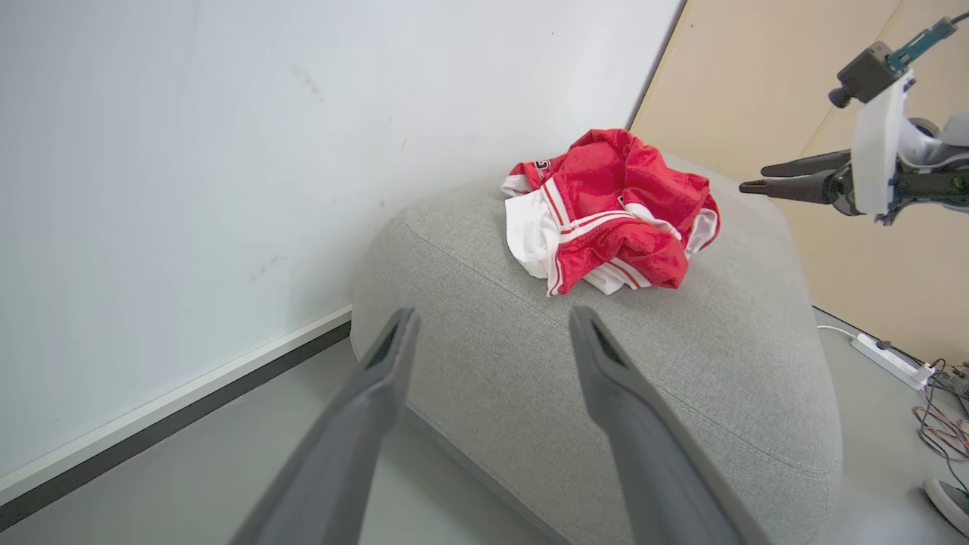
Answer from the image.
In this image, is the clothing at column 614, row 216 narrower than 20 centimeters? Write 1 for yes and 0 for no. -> 0
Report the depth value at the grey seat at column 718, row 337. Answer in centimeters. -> 35.8 centimeters.
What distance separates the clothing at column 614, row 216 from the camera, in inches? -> 13.8 inches.
